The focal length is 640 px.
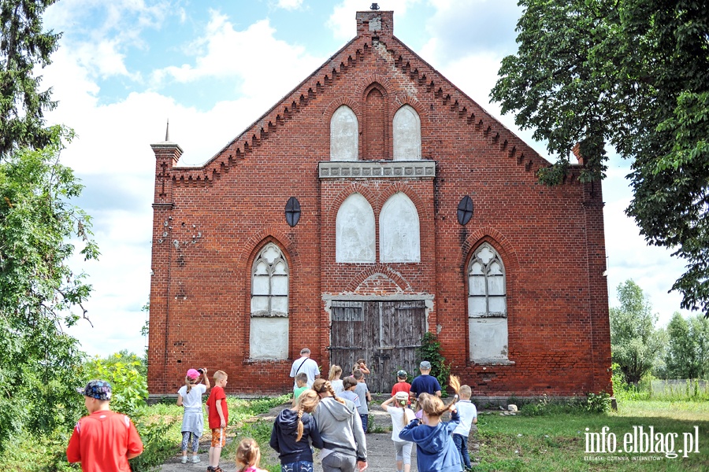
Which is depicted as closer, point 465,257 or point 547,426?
point 547,426

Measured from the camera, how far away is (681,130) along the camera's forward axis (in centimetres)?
1241

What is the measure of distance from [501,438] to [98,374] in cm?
800

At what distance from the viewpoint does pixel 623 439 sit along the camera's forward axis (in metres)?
12.9

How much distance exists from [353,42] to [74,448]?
15388 mm

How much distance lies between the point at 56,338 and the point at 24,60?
12173 mm

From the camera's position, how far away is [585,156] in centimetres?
1719

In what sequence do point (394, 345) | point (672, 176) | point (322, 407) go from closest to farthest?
point (322, 407) < point (672, 176) < point (394, 345)

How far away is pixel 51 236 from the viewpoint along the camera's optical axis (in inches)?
452

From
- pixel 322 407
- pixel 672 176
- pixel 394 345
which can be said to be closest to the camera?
pixel 322 407

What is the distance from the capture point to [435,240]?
18.0m

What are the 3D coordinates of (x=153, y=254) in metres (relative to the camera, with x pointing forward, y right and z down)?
(17.91, -5.59, 0.51)

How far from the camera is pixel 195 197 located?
60.0ft

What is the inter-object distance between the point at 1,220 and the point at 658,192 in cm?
1261

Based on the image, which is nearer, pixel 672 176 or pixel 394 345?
pixel 672 176

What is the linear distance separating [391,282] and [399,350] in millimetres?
1872

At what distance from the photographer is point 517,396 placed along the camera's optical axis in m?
17.3

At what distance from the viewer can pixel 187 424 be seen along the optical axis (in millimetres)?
10906

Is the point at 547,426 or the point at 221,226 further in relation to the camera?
the point at 221,226

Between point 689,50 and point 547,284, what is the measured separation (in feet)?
23.0

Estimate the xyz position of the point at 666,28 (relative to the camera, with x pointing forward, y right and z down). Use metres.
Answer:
(12.97, 6.29, -4.18)

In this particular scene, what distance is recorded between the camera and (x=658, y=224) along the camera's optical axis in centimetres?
1428

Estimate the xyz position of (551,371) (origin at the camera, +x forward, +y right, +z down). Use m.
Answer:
(17.41, 5.31, 3.67)
